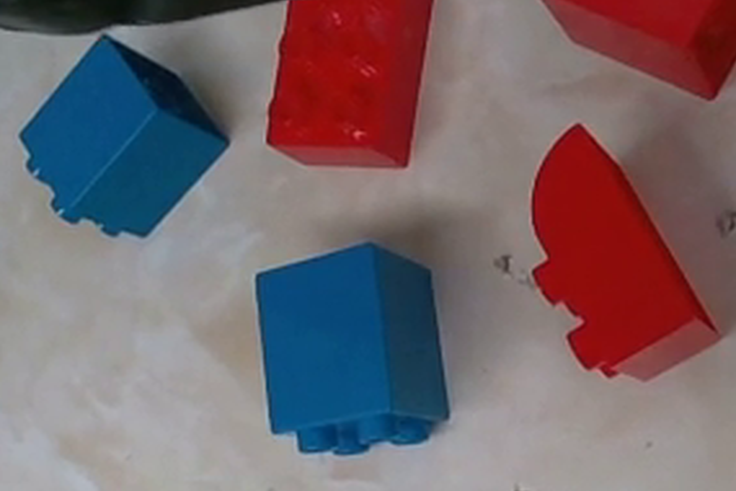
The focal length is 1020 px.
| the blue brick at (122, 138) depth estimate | 26.2 centimetres |
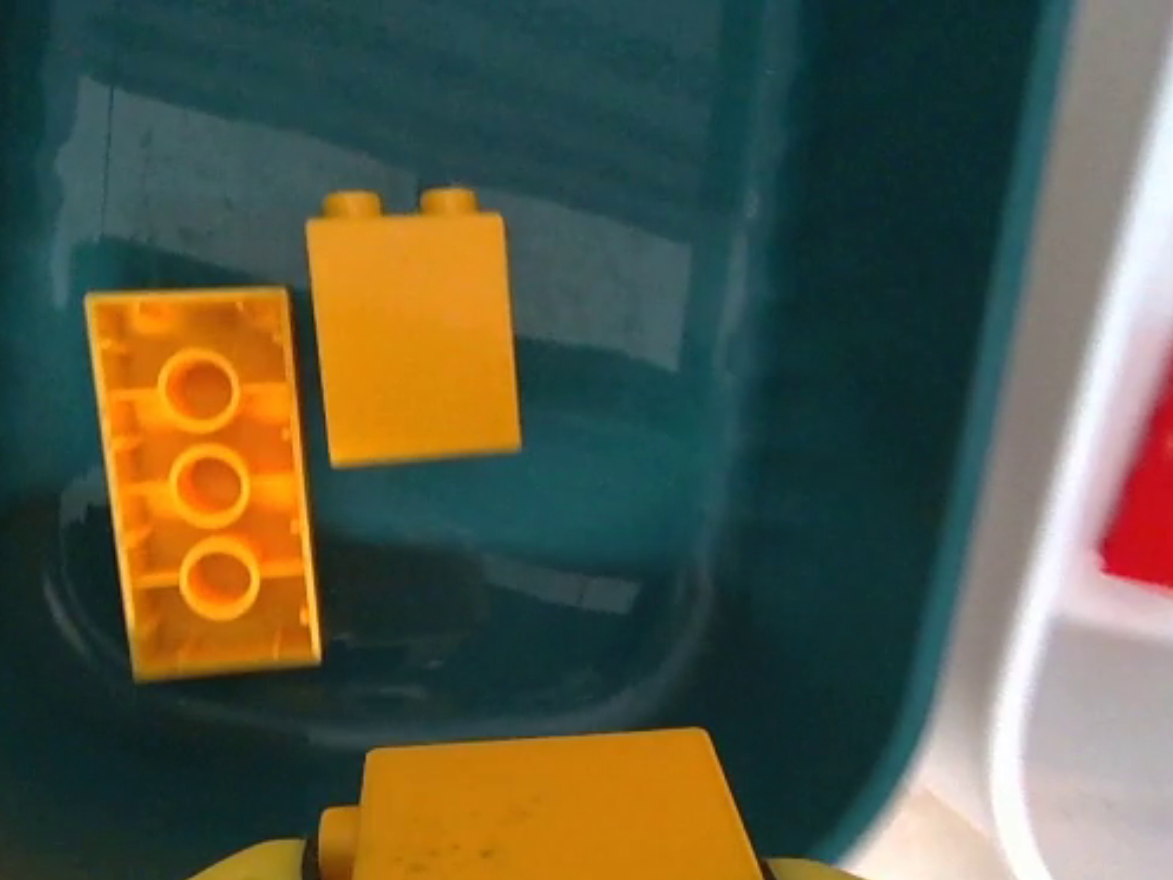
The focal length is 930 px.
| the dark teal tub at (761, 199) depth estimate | 19.0 centimetres |
